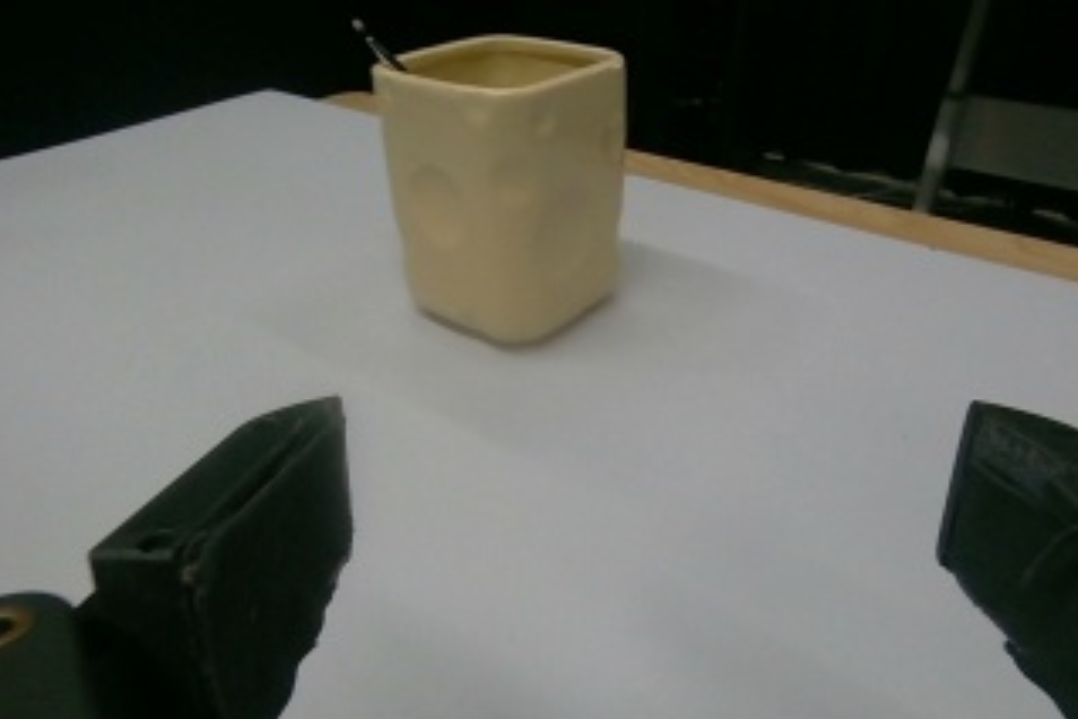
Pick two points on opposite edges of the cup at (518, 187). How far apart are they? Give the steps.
Physical size ≈ 9.6 cm
Edges: (395, 196), (622, 181)
Apparent size = sqrt((622 - 395)^2 + (196 - 181)^2) = 227 px
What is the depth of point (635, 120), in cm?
161.0
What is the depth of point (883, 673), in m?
0.198
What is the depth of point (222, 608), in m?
0.065
